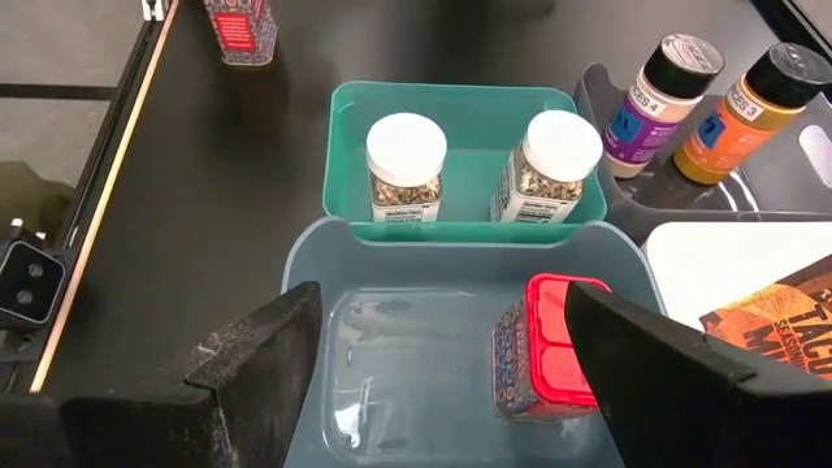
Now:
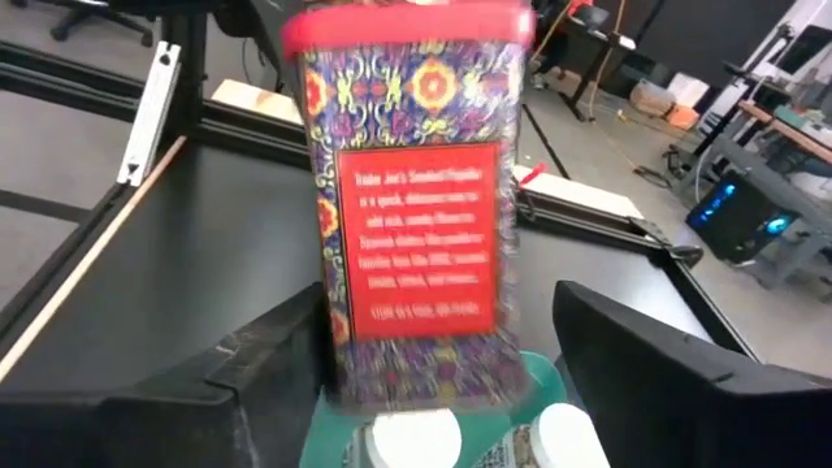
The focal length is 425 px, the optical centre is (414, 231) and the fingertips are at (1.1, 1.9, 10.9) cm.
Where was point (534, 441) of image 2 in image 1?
[525, 145]
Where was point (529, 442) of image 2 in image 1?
[522, 149]
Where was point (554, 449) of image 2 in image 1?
[541, 146]
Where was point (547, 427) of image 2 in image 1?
[536, 130]
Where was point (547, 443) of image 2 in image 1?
[534, 143]
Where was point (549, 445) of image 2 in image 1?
[536, 144]
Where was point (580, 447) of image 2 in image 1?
[578, 150]
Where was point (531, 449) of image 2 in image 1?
[524, 154]
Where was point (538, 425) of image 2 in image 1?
[527, 132]
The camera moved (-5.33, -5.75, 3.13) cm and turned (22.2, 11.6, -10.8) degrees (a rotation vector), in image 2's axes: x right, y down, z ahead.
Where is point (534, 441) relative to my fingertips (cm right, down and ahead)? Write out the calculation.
In image 1: (525, 145)
Lens distortion: small
With the camera's turn undone = (525, 145) rotated by (-22.2, -11.6, 10.8) degrees = (435, 325)
Parallax in y = 325 − 441 = -116 px
Pixels from centre = 325 − 231 = 94 px
Depth = (focal length × move down − pixels from centre × move ahead) ÷ parallax = (425 × (-5.75) − 94 × 3.13) ÷ (-116) = (-2443.75 − 294.22) ÷ (-116) = -2737.97 ÷ (-116) = 23.6 cm
Right of the camera ≈ 6.8 cm
Down from the camera ≈ 11.7 cm
Offset = (right, down, depth) − fingertips = (6.8, 11.7, 23.6) − (1.1, 1.9, 10.9) = (5.7, 9.8, 12.7) cm
Would closing now pinch that exact spot? no
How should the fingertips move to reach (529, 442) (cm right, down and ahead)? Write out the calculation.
In image 1: (522, 149)
Lens distortion: small
With the camera's turn undone = (522, 149) rotated by (-22.2, -11.6, 10.8) degrees = (431, 329)
Parallax in y = 329 − 442 = -113 px
Pixels from centre = 329 − 231 = 98 px
Depth = (focal length × move down − pixels from centre × move ahead) ÷ parallax = (425 × (-5.75) − 98 × 3.13) ÷ (-113) = (-2443.75 − 306.74) ÷ (-113) = -2750.49 ÷ (-113) = 24.3 cm
Right of the camera ≈ 6.7 cm
Down from the camera ≈ 12.2 cm
Offset = (right, down, depth) − fingertips = (6.7, 12.2, 24.3) − (1.1, 1.9, 10.9) = (5.6, 10.3, 13.4) cm
Would closing now pinch that exact spot? no
